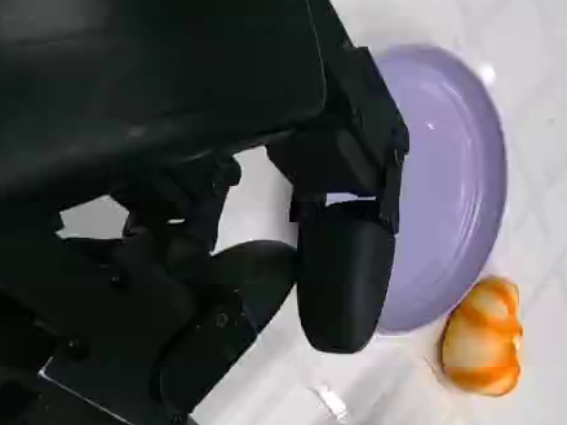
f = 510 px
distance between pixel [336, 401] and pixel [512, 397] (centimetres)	23.2
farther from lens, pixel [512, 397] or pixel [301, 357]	pixel [512, 397]
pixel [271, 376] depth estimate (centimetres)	32.6
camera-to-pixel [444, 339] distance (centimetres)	40.7
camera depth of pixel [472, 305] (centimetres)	40.5
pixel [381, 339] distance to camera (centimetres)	37.4
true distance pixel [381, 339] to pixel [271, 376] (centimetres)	9.5
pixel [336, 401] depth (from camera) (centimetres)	35.8
